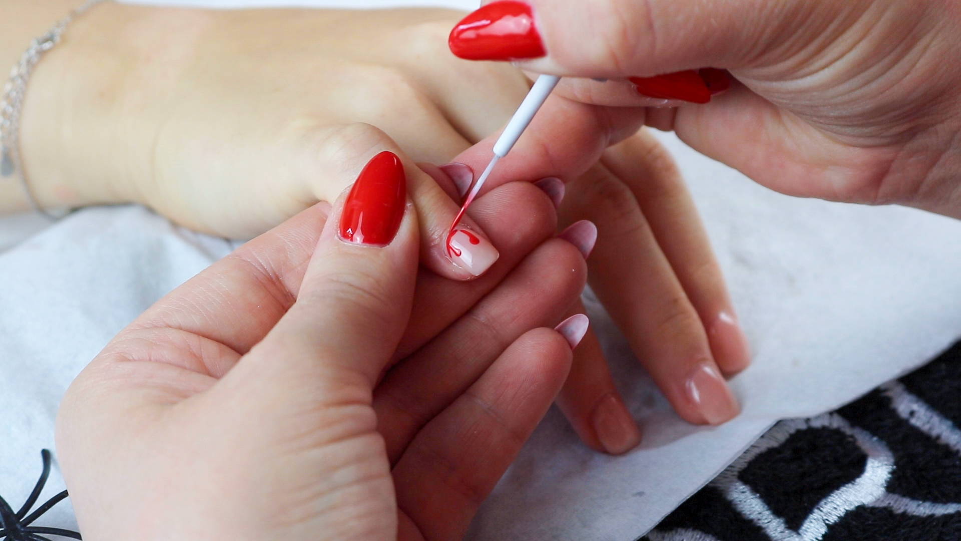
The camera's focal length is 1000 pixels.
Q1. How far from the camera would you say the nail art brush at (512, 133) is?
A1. 18.0 cm

